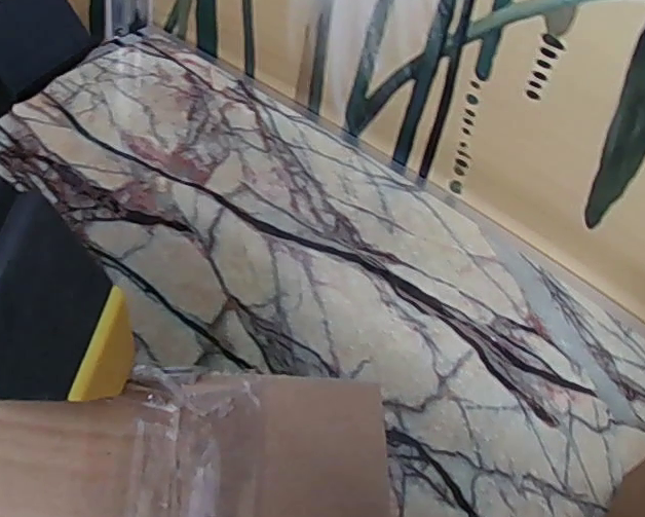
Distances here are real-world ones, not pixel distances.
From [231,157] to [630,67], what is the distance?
0.33 meters

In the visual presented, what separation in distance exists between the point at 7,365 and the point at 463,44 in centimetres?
44.4

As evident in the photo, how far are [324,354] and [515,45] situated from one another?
264mm

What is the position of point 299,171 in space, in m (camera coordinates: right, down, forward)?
(-0.019, -0.070, 0.558)

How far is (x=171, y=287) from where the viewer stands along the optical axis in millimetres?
455

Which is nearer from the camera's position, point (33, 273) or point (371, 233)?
point (33, 273)

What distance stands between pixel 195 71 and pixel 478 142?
0.28m

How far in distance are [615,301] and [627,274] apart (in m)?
0.03

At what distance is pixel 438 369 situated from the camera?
450 mm

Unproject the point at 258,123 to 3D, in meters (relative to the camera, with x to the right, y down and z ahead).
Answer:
(-0.055, -0.116, 0.592)

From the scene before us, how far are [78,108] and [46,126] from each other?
1.44 inches

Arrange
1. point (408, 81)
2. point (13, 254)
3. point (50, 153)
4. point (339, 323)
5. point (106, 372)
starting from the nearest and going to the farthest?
point (13, 254) < point (106, 372) < point (339, 323) < point (50, 153) < point (408, 81)

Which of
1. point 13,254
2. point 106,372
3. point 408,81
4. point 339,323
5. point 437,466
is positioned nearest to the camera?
point 13,254

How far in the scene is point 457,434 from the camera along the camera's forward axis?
418mm

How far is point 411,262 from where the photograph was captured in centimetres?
51.2

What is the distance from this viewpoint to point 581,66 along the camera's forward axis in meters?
0.46

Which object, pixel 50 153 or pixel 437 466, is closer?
pixel 437 466

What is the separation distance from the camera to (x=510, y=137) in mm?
531

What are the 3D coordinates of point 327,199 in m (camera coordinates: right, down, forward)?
(0.004, -0.045, 0.540)

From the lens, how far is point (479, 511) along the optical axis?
15.07 inches

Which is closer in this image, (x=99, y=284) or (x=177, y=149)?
(x=99, y=284)

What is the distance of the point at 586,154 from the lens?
0.50 meters

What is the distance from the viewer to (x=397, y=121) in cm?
59.0
